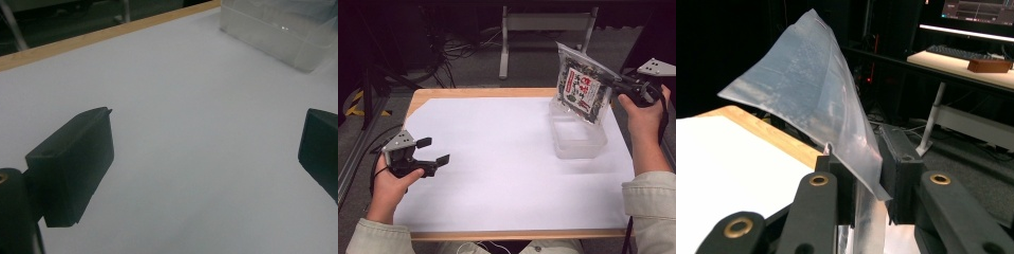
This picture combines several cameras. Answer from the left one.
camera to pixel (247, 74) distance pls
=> 37.0 cm.
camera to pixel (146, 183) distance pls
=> 23.1 cm.
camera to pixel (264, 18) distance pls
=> 45.2 cm.
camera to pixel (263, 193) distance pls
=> 22.7 cm.
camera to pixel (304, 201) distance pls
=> 22.1 cm.
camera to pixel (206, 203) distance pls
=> 21.8 cm.
